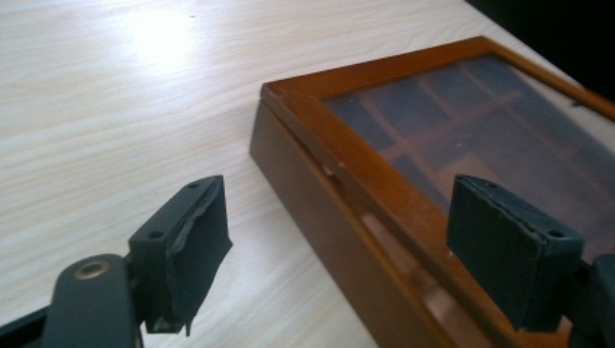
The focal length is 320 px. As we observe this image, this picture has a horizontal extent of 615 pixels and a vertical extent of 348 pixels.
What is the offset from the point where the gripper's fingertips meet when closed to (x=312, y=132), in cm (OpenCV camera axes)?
(-0.7, -3.0, 5.6)

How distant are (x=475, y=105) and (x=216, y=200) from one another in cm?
22.8

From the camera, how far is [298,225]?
201 millimetres

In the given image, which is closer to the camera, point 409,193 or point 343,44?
point 409,193

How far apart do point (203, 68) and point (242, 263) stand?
168 mm

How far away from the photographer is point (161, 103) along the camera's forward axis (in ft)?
0.751

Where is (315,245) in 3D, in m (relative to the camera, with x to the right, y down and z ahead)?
(0.005, 0.044, 0.193)

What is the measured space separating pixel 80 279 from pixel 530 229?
91 millimetres

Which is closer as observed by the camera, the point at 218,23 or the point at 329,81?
the point at 329,81

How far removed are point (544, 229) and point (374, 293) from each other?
0.356ft

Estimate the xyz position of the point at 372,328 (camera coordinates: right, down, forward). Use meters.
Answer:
(0.035, 0.085, 0.172)

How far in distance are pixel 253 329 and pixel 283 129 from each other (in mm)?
109

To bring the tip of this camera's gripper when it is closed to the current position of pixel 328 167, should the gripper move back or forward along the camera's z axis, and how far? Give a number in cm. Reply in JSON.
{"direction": "forward", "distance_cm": 5.4}

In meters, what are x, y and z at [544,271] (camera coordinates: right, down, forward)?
(0.048, 0.020, 0.064)

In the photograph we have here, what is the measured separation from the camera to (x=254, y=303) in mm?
169

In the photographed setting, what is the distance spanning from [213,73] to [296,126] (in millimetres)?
125

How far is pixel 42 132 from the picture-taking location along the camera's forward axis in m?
0.191

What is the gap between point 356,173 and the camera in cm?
15.2

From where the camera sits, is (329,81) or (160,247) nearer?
(160,247)

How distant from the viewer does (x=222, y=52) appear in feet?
0.920

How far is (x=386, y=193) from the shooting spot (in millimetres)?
144

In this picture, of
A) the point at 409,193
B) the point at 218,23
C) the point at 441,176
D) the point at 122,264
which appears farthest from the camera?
the point at 218,23

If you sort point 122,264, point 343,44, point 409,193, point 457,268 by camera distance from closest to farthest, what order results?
point 122,264 → point 457,268 → point 409,193 → point 343,44

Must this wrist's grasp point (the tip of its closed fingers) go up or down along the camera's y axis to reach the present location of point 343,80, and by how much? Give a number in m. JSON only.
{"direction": "up", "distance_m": 0.069}

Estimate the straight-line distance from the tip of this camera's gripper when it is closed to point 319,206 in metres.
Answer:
0.066

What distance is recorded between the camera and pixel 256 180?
0.702ft

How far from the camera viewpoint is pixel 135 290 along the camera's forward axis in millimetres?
63
